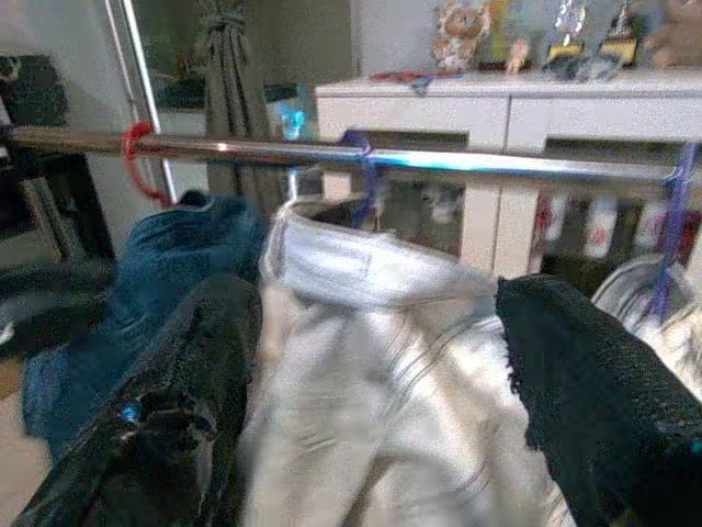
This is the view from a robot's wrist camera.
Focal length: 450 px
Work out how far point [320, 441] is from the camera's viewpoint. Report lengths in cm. roughly 25.6 cm
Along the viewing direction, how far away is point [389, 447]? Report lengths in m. roughly 0.213 m
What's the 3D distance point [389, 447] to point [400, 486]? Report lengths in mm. roughly 18 mm
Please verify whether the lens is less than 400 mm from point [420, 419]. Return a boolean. true
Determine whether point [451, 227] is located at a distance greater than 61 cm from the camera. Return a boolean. true
